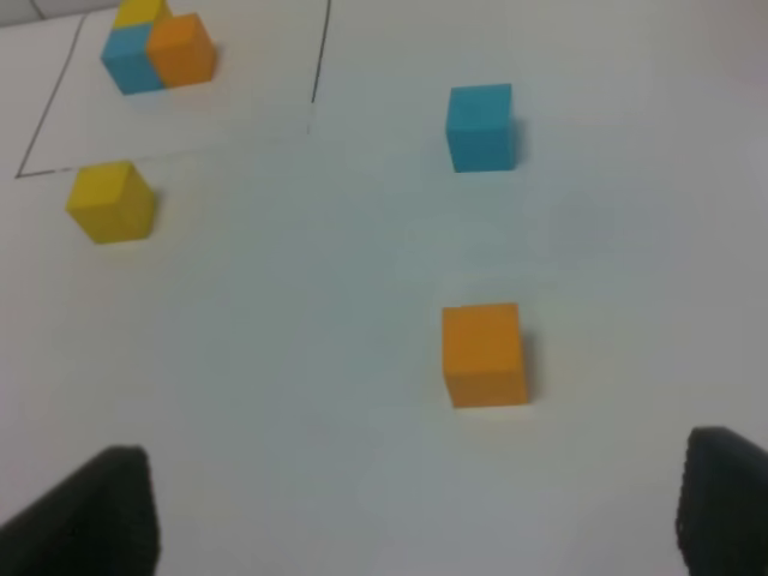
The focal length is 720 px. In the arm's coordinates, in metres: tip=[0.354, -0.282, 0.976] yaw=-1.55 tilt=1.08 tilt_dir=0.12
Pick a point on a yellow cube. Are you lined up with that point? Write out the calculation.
Yellow cube: at (111, 203)
Going straight down, the gripper lands: below the picture
Offset right in the picture ≈ -0.223 m
Offset up in the picture ≈ 0.302 m
Picture right, in the arm's axes = (cos(yaw), sin(yaw)) = (cos(-1.55), sin(-1.55)) = (0.021, -1.000)
Picture up, in the arm's axes = (-sin(yaw), cos(yaw)) = (1.000, 0.021)
Move = offset right × picture right + offset up × picture up = -0.223 × (0.021, -1.000) + 0.302 × (1.000, 0.021) = (0.297, 0.229) m
New position = tip + move = (0.354, -0.282) + (0.297, 0.229) = (0.651, -0.053) m
Distance to move = √(0.297² + 0.229²) = 0.375 m
Lined up (within 0.02 m)? 0.375 ≥ 0.02, so no
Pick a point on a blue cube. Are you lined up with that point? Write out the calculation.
Blue cube: at (481, 131)
Going straight down, the gripper lands: below the picture
Offset right in the picture ≈ 0.026 m
Offset up in the picture ≈ 0.314 m
Picture right, in the arm's axes = (cos(yaw), sin(yaw)) = (cos(-1.55), sin(-1.55)) = (0.021, -1.000)
Picture up, in the arm's axes = (-sin(yaw), cos(yaw)) = (1.000, 0.021)
Move = offset right × picture right + offset up × picture up = 0.026 × (0.021, -1.000) + 0.314 × (1.000, 0.021) = (0.315, -0.019) m
New position = tip + move = (0.354, -0.282) + (0.315, -0.019) = (0.669, -0.301) m
Distance to move = √(0.315² + (-0.019)²) = 0.316 m
Lined up (within 0.02 m)? 0.316 ≥ 0.02, so no
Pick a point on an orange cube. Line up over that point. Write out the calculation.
Orange cube: at (484, 371)
Going straight down, the gripper lands: below the picture
Offset right in the picture ≈ 0.010 m
Offset up in the picture ≈ 0.142 m
Picture right, in the arm's axes = (cos(yaw), sin(yaw)) = (cos(-1.55), sin(-1.55)) = (0.021, -1.000)
Picture up, in the arm's axes = (-sin(yaw), cos(yaw)) = (1.000, 0.021)
Move = offset right × picture right + offset up × picture up = 0.010 × (0.021, -1.000) + 0.142 × (1.000, 0.021) = (0.142, -0.007) m
New position = tip + move = (0.354, -0.282) + (0.142, -0.007) = (0.496, -0.289) m
Distance to move = √(0.142² + (-0.007)²) = 0.142 m
Already lined up (within 0.02 m)? 0.142 ≥ 0.02, so no
